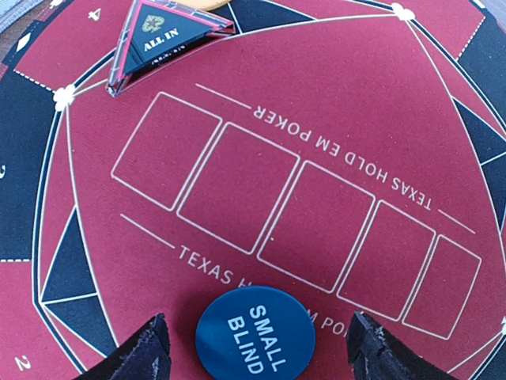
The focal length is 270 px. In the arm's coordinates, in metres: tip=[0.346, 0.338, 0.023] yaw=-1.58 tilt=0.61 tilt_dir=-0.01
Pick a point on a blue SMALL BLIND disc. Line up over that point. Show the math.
Blue SMALL BLIND disc: at (255, 332)
Where the gripper would land: (261, 328)
Offset right in the picture: about -0.002 m
Offset up in the picture: about -0.001 m
Picture right, in the arm's axes = (cos(yaw), sin(yaw)) = (cos(-1.58), sin(-1.58)) = (-0.009, -1.000)
Picture up, in the arm's axes = (-sin(yaw), cos(yaw)) = (1.000, -0.009)
Move = offset right * picture right + offset up * picture up = -0.002 * (-0.009, -1.000) + (-0.001) * (1.000, -0.009) = (-0.001, 0.002) m
New position = tip + move = (0.346, 0.338) + (-0.001, 0.002) = (0.345, 0.340) m
Distance to move = sqrt((-0.001)^2 + 0.002^2) = 0.002 m
Lined up to begin with (within 0.02 m)? 0.002 < 0.02, so yes
